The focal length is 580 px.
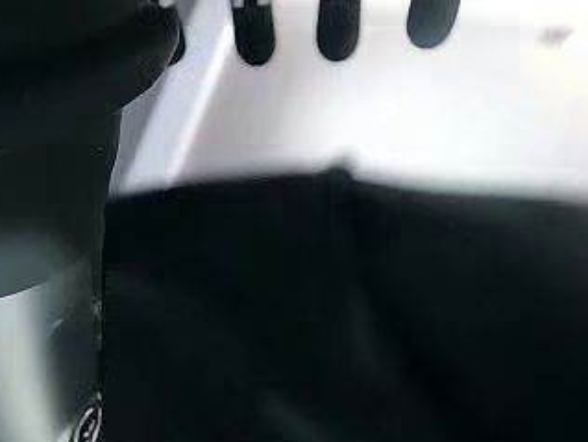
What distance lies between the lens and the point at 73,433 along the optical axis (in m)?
0.080

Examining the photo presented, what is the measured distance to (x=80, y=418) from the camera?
0.263 feet

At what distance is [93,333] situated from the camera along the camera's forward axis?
2.94 inches

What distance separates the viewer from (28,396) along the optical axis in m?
0.071

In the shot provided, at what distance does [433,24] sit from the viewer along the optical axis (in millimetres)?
179

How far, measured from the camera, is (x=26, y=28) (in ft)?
0.151
